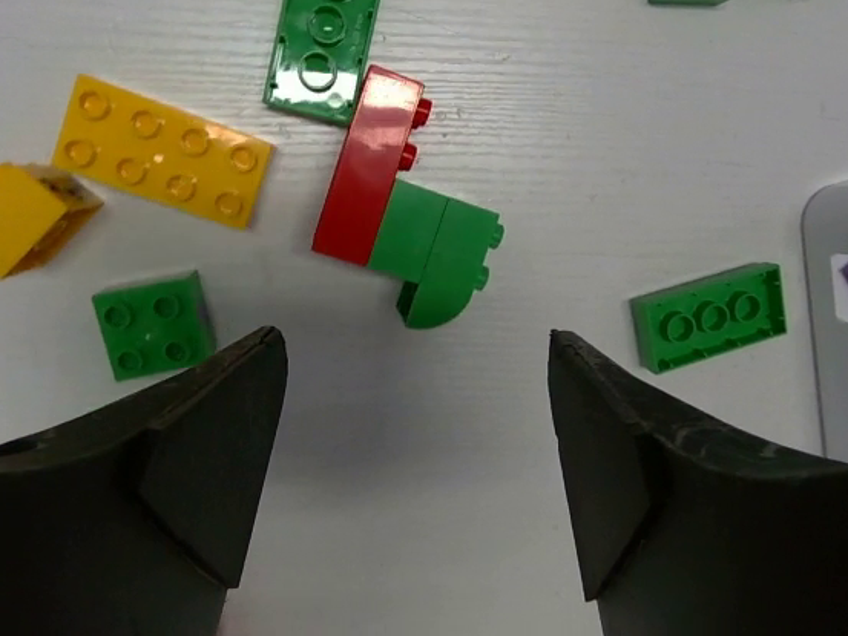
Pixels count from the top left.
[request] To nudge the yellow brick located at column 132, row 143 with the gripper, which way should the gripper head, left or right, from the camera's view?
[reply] left
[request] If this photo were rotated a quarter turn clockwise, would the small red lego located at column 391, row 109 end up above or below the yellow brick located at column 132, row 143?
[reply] below
